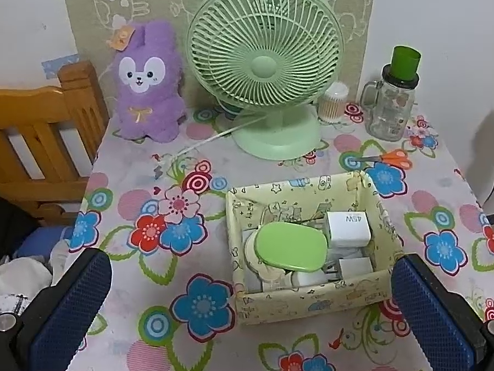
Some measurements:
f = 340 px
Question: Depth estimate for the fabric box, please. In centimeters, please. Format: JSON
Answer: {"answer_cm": 35.1}

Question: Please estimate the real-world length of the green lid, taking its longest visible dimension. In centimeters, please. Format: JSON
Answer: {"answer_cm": 9.6}

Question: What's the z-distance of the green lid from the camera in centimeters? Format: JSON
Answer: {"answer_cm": 41.1}

